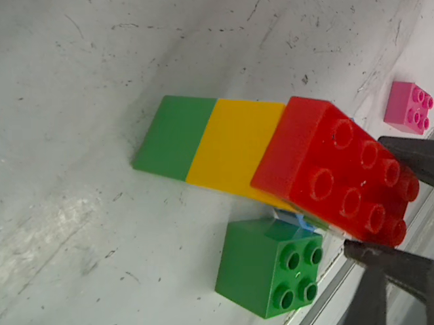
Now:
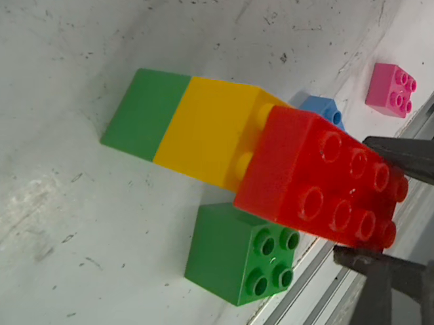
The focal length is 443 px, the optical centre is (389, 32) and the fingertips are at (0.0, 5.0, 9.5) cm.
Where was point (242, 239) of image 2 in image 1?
[268, 254]
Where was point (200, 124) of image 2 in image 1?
[228, 142]
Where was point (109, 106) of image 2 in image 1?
[143, 131]
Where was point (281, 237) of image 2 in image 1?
[305, 252]
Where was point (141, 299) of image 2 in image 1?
[176, 311]
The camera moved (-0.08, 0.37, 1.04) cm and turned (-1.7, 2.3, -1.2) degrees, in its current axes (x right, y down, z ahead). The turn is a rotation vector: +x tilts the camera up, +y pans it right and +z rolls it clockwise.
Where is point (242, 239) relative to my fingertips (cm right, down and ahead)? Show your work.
Match in image 1: (268, 254)
Lens distortion: small
Corrected for the turn = (268, 254) rotated by (1.7, -2.3, 1.2) degrees = (246, 238)
Parallax in x = 246 - 242 = 4 px, too small to triangulate
Estimated depth ≈ 19.8 cm
Right of the camera ≈ -6.6 cm
Down from the camera ≈ 8.7 cm
From the fingertips = (right, down, depth) - fingertips = (-6.6, 8.7, 19.8) - (0.0, 5.0, 9.5) = (-6.6, 3.7, 10.3) cm
Between the fingers? no
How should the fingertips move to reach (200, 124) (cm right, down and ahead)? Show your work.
Match in image 1: (228, 142)
Lens distortion: small
Corrected for the turn = (228, 142) rotated by (1.7, -2.3, 1.2) degrees = (207, 126)
Parallax in x = 207 - 200 = 7 px, too small to triangulate
Estimated depth ≈ 15.2 cm
Right of the camera ≈ -6.5 cm
Down from the camera ≈ 3.0 cm
From the fingertips = (right, down, depth) - fingertips = (-6.5, 3.0, 15.2) - (0.0, 5.0, 9.5) = (-6.5, -2.0, 5.7) cm
Between the fingers? no
